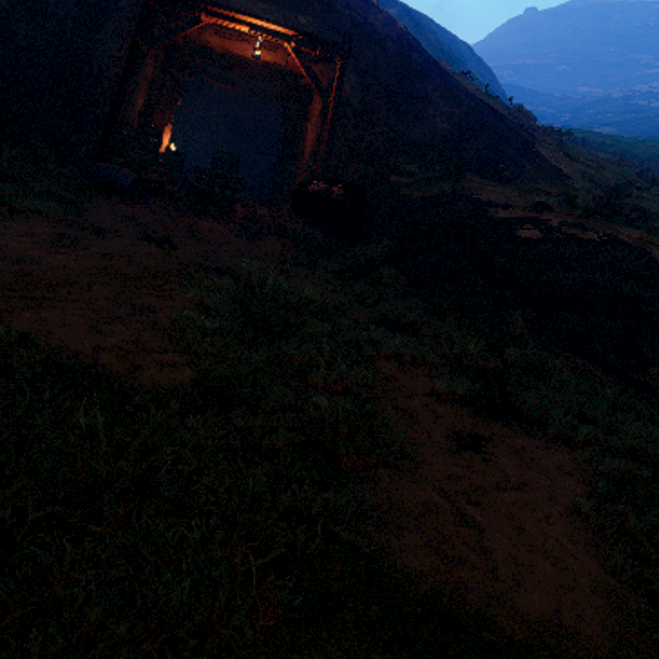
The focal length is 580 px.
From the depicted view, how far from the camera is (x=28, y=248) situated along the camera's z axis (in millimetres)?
6739

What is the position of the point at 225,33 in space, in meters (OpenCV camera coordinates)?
(-2.91, -8.24, 15.40)

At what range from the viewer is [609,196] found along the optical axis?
14483mm

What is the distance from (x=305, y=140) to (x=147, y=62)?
4.79 m

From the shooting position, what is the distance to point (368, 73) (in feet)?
56.4

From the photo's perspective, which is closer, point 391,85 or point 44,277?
point 44,277

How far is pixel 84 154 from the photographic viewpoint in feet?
44.7

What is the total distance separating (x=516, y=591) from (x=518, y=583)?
8 cm

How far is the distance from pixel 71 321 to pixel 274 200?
575 inches

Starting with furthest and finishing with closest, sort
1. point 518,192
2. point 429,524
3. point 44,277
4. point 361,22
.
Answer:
point 361,22 > point 518,192 > point 44,277 > point 429,524

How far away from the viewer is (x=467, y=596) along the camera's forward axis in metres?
2.74

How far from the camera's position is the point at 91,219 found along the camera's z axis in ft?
31.9

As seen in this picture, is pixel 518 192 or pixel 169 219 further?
pixel 518 192

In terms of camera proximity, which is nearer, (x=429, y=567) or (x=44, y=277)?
(x=429, y=567)

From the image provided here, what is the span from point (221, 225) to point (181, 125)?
17700 millimetres

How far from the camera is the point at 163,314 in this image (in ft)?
19.1

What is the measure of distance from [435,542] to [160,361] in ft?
8.52

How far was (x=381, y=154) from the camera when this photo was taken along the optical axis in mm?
16198

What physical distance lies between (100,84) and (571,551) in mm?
15005

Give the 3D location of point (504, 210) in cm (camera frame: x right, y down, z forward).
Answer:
(347, -243, 1180)

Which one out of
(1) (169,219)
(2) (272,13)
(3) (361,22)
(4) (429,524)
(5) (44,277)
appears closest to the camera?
(4) (429,524)

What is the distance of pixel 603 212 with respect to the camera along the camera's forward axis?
1187cm

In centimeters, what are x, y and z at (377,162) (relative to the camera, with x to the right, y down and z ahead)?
(129, -471, 1599)
